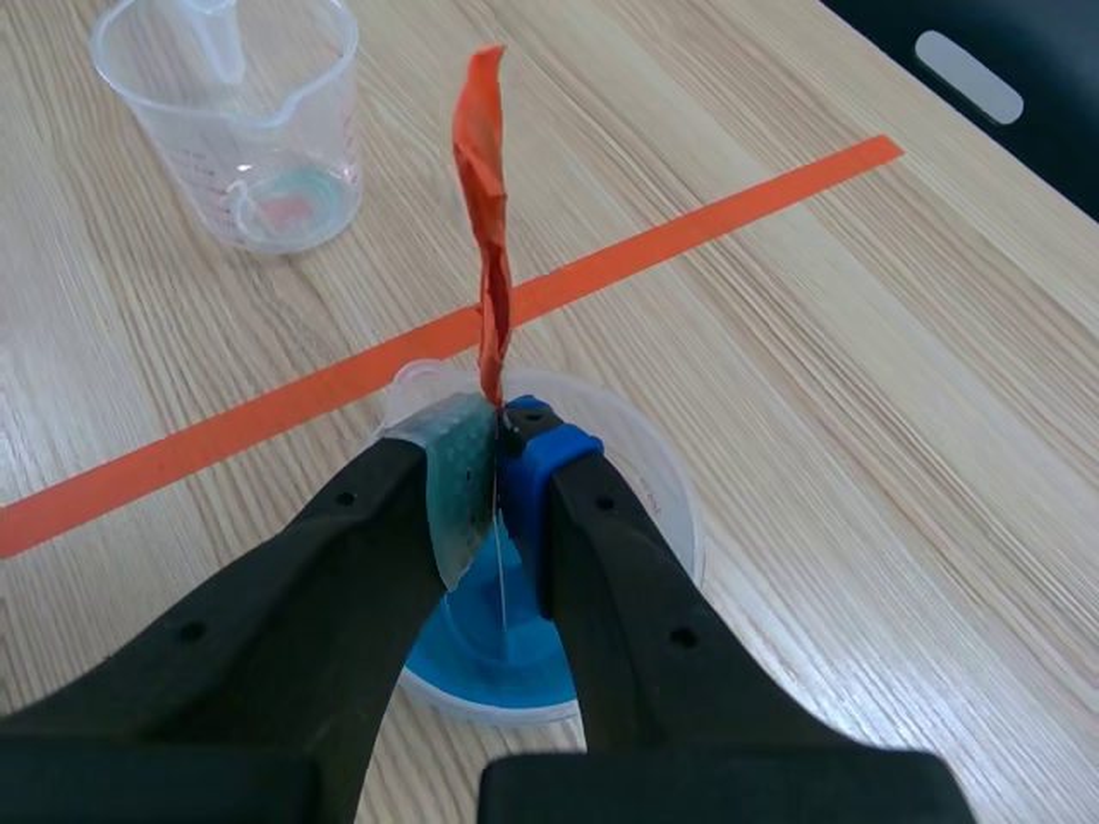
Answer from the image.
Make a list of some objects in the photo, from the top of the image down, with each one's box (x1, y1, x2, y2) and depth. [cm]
clear measuring cup: [91, 0, 362, 252]; 26.7 cm
orange tape strip: [0, 136, 902, 558]; 24.7 cm
clear plastic cup: [371, 360, 704, 726]; 22.1 cm

